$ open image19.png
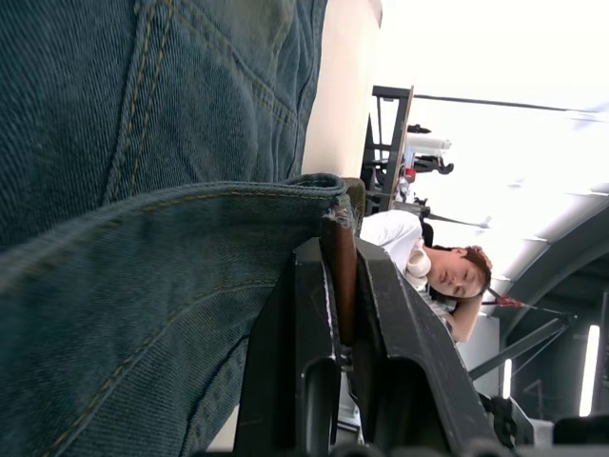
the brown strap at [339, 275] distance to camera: 75 mm
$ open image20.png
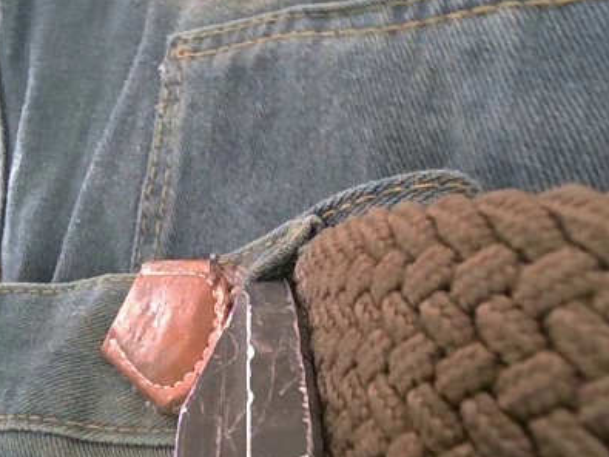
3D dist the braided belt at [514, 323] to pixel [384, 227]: 22 mm
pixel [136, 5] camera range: 183 mm
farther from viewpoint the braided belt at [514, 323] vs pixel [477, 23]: pixel [477, 23]
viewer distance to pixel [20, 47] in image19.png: 70 mm
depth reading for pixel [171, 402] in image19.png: 111 mm
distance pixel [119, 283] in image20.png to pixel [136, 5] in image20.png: 94 mm
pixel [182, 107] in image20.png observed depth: 159 mm
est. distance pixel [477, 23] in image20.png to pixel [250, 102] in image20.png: 56 mm
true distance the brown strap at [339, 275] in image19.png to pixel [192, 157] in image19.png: 77 mm
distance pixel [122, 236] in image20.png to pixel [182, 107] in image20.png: 40 mm
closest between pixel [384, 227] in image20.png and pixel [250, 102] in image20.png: pixel [384, 227] in image20.png
